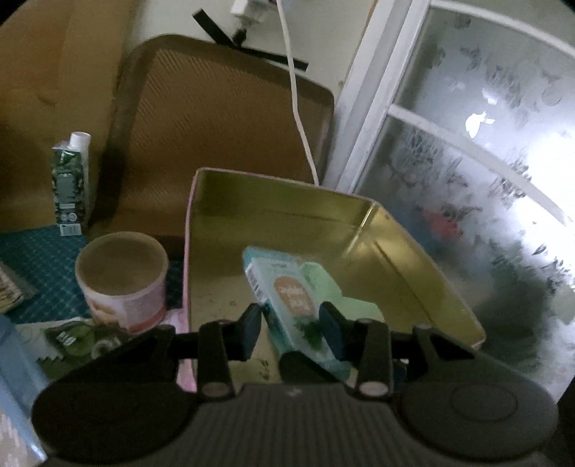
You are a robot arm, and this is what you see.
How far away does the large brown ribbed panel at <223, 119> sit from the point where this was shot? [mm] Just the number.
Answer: 334
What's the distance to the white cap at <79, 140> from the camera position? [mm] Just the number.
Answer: 216
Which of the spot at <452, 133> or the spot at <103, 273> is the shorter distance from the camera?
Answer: spot at <103, 273>
